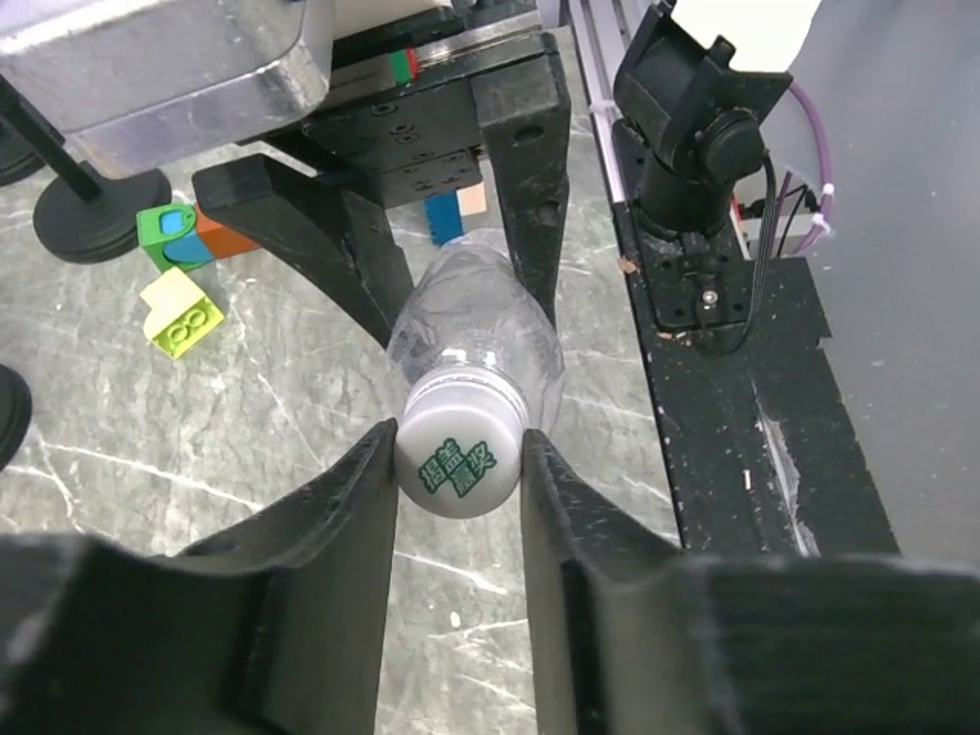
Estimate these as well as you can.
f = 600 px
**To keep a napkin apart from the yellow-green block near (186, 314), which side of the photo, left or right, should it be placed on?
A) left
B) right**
B

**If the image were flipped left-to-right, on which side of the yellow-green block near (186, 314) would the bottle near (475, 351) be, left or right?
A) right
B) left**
B

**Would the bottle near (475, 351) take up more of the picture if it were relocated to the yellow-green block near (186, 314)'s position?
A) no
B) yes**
A

